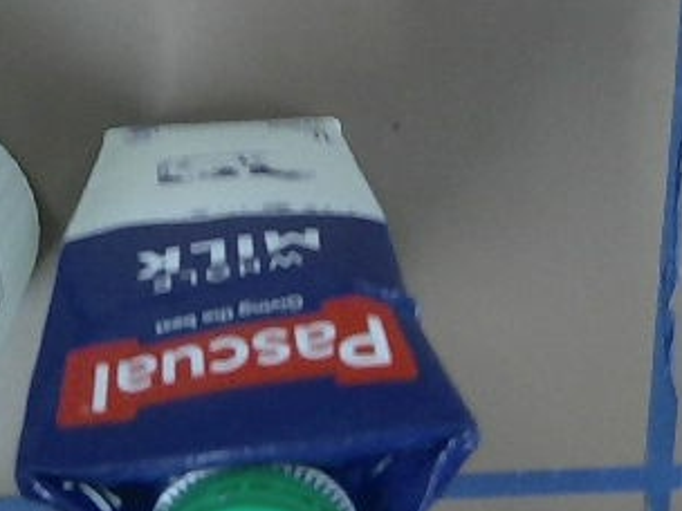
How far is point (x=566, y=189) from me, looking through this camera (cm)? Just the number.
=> 34.5
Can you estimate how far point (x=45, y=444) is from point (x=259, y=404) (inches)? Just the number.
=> 1.4
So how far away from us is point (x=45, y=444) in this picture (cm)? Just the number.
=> 16.7
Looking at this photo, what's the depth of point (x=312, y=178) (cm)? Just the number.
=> 25.8
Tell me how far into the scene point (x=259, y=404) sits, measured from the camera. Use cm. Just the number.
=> 16.9
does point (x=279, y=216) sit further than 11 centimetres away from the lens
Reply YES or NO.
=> YES.
